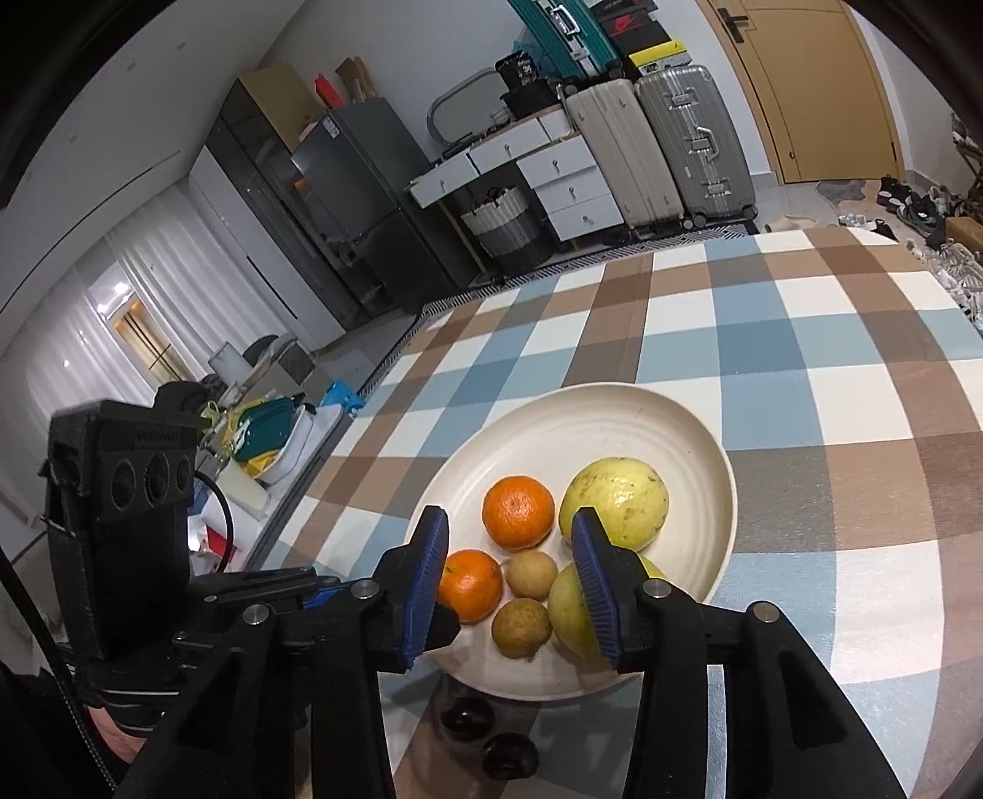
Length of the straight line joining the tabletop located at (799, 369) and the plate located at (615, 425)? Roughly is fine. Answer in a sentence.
distance from the tabletop located at (799, 369) to the plate located at (615, 425) is roughly 14 centimetres
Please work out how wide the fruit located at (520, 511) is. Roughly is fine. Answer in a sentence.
The physical width of the fruit located at (520, 511) comes out to 4 centimetres.
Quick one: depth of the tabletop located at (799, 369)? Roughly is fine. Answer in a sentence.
The photo places the tabletop located at (799, 369) at a depth of 20 centimetres.
